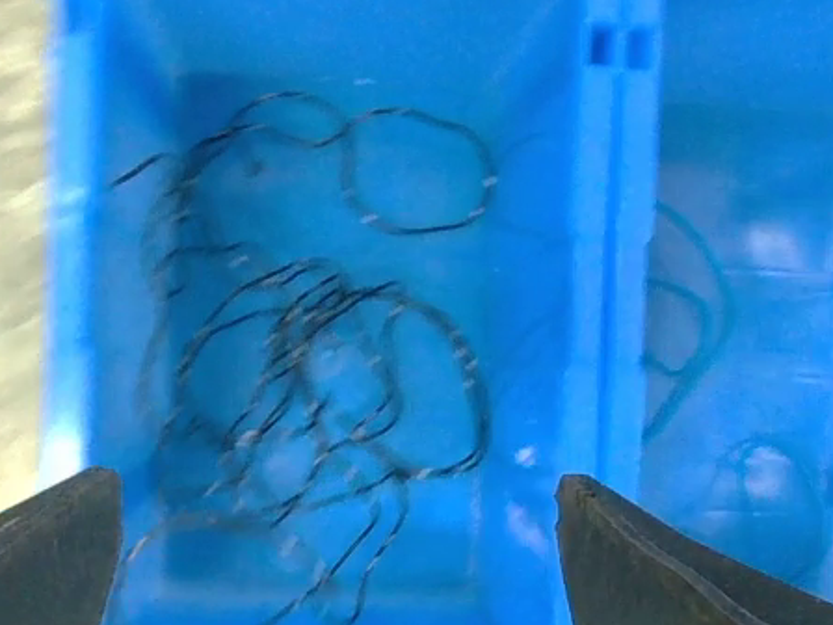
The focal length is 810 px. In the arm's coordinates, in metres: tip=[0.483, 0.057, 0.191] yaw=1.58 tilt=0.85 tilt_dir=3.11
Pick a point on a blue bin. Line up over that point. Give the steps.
Blue bin: at (528, 212)
Going straight down, the gripper lands at: (337, 424)
Offset right in the picture ≈ 0.065 m
Offset up in the picture ≈ 0.074 m
Picture right, in the arm's axes = (cos(yaw), sin(yaw)) = (cos(1.58), sin(1.58)) = (-0.009, 1.000)
Picture up, in the arm's axes = (-sin(yaw), cos(yaw)) = (-1.000, -0.009)
Move = offset right * picture right + offset up * picture up = 0.065 * (-0.009, 1.000) + 0.074 * (-1.000, -0.009) = (-0.075, 0.064) m
New position = tip + move = (0.483, 0.057) + (-0.075, 0.064) = (0.408, 0.121) m
Distance to move = sqrt((-0.075)^2 + 0.064^2) = 0.099 m
Lined up already (within 0.02 m)? 0.099 >= 0.02, so no
